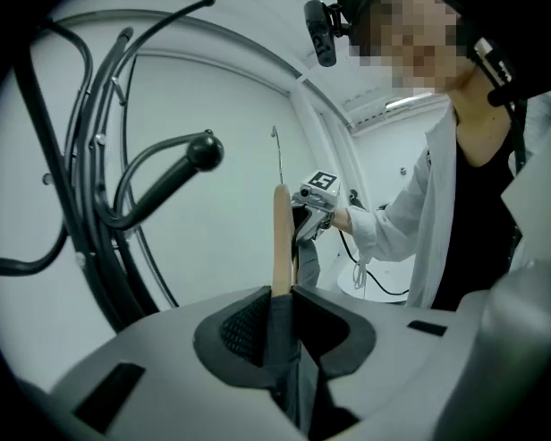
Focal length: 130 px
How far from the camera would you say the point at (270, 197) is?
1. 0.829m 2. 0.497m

1

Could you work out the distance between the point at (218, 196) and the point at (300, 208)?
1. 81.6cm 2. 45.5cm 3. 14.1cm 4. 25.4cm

2

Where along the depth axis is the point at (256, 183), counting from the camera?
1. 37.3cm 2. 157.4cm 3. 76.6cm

3

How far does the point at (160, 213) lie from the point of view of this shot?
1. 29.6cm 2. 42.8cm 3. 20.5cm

2

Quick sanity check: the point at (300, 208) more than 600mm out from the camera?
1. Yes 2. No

2

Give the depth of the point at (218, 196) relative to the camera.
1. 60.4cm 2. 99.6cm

1

